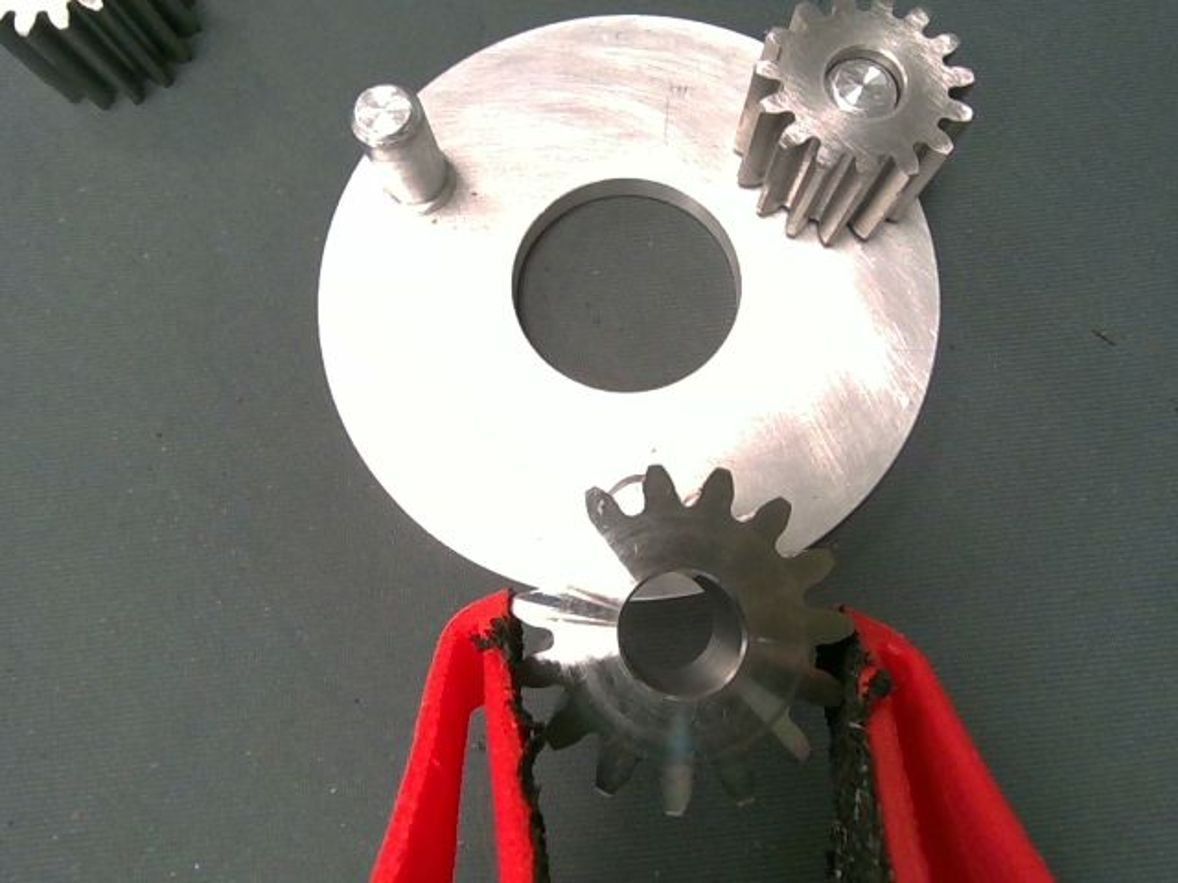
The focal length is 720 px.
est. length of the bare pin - 1 in
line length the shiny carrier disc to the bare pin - 2 in
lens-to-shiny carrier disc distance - 6 in
